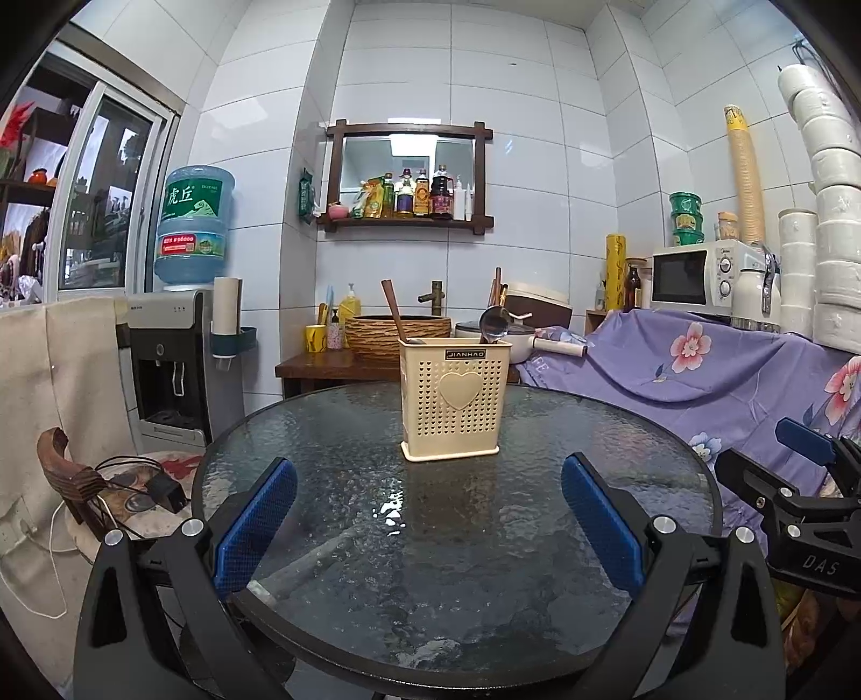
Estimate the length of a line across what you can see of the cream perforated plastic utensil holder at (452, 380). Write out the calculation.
Physical size ≈ 13.6 cm
Edges: (402, 399), (503, 399)
Size in the image = 503 - 402 = 101 px
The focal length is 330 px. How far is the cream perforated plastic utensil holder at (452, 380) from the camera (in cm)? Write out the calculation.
Distance = focal length × physical size / size in the image = 330 × 13.6 / 101 = 44.4 cm
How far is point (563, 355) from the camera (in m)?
1.016
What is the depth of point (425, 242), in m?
1.406
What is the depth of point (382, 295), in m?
1.438
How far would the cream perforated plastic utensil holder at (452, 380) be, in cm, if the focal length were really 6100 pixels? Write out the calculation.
Distance = focal length × physical size / size in the image = 6100 × 13.6 / 101 = 821.4 cm
